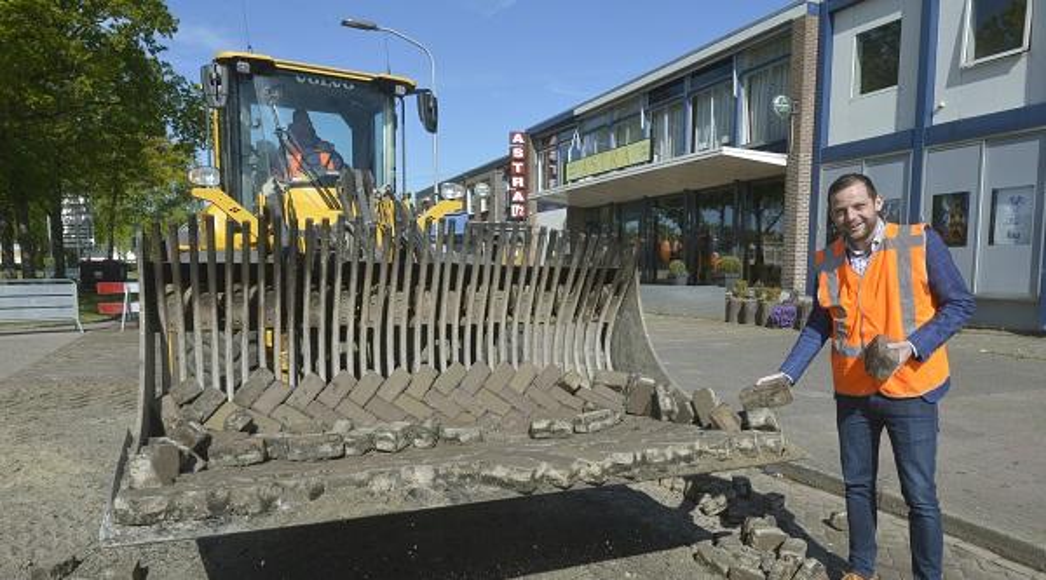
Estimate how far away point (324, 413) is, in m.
3.520
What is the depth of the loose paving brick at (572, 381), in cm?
407.0
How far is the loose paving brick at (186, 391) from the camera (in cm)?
343.1
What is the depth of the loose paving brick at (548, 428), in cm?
334.2
